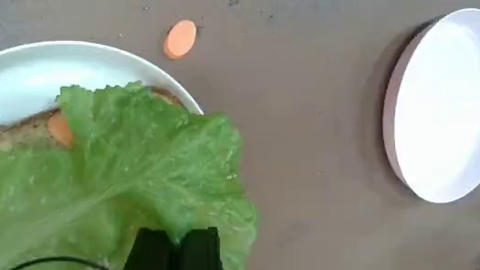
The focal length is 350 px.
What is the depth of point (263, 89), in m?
0.262
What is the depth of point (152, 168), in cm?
14.0
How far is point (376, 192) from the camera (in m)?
0.332
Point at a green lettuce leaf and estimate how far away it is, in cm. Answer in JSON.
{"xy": [144, 174], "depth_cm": 14.0}
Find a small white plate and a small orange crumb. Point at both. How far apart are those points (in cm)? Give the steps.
Small white plate: at (436, 115), depth ≈ 34.2 cm
Small orange crumb: at (181, 37), depth ≈ 22.8 cm
Gap across the image ≈ 24.7 cm
Depth gap = 34.2 - 22.8 = 11.4 cm
Straight-line distance = sqrt(gap across the image^2 + depth gap^2) = sqrt(24.7^2 + 11.4^2) = 27.2 cm
